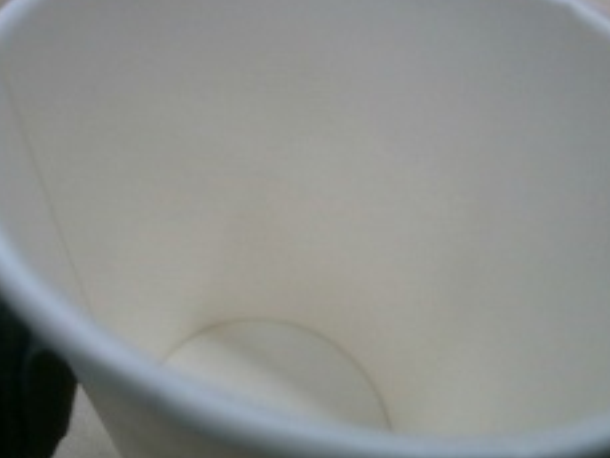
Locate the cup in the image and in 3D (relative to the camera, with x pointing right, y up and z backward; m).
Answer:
(363, 227), at (0.010, 0.000, -0.101)

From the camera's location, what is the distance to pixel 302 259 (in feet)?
0.36

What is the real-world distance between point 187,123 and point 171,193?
0.040 ft

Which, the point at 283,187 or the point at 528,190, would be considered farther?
the point at 283,187

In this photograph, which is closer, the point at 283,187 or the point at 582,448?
the point at 582,448

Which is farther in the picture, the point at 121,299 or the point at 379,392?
the point at 379,392

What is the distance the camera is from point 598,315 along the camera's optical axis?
0.07 m

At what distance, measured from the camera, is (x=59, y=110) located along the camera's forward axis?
66mm

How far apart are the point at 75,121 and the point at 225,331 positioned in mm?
64

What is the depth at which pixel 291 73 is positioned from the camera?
0.09 meters

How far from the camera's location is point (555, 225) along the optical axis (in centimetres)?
7.7

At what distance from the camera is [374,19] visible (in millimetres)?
80

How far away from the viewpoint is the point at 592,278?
70 mm

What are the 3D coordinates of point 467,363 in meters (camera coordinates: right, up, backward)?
(0.024, -0.020, -0.093)

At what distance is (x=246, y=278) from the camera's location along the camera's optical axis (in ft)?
0.37

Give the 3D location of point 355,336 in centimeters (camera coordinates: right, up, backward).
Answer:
(0.9, -2.1, -11.7)

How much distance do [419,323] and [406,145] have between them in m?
0.03

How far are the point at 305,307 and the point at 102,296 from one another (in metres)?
0.04
